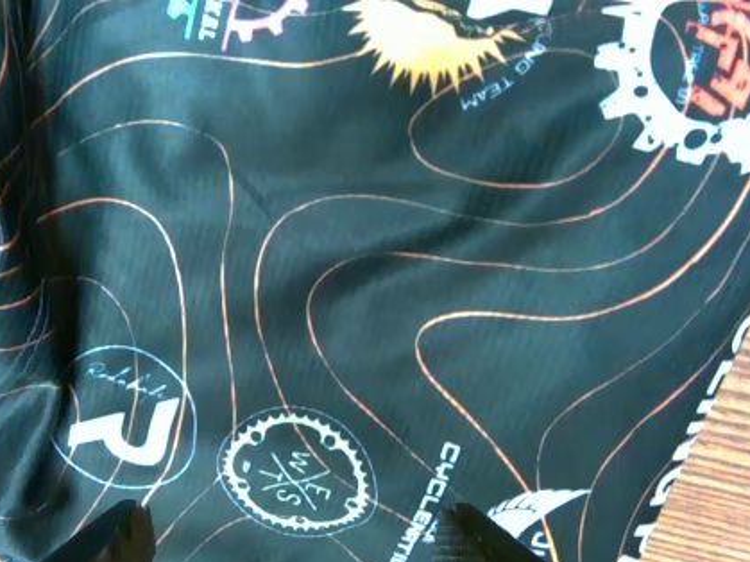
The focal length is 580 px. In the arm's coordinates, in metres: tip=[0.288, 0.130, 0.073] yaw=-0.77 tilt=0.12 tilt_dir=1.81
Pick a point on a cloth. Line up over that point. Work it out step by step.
Cloth: pixel (319, 265)
Going straight down, the gripper lands at: (317, 369)
Error right in the picture ≈ 0.000 m
Error up in the picture ≈ 0.028 m
Picture right, in the arm's axes = (cos(yaw), sin(yaw)) = (cos(-0.77), sin(-0.77)) = (0.718, -0.696)
Picture up, in the arm's axes = (-sin(yaw), cos(yaw)) = (0.696, 0.718)
Move = error right * picture right + error up * picture up = 0.000 * (0.718, -0.696) + 0.028 * (0.696, 0.718) = (0.019, 0.020) m
Goal = tip + move = (0.288, 0.130) + (0.019, 0.020) = (0.307, 0.150) m
Distance to move = sqrt(0.019^2 + 0.020^2) = 0.028 m
Lined up before the move (within 0.02 m)? 0.028 >= 0.02, so no
